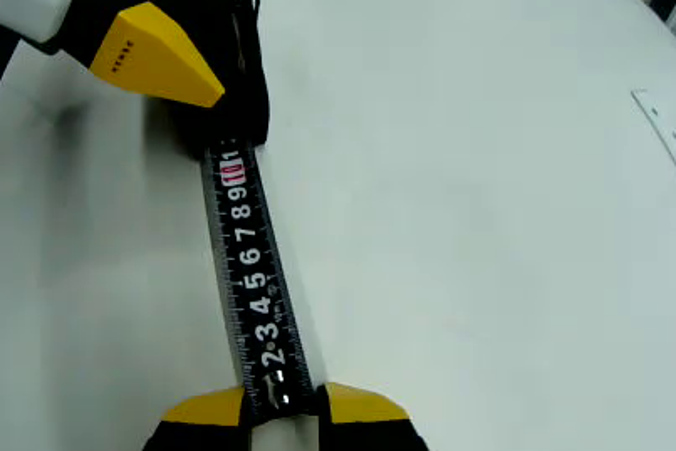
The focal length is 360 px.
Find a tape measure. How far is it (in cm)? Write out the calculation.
Position in the image: (257, 309)
Endpoints: (220, 289), (282, 273)
Apparent span = sqrt((282 - 220)**2 + (289 - 273)**2) = 64 px
True span ~ 2.4 cm
Depth = focal length * true span / apparent span = 360 * 2.4 / 64 = 13.5 cm
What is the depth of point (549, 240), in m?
0.15
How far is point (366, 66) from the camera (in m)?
0.20
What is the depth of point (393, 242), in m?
0.15
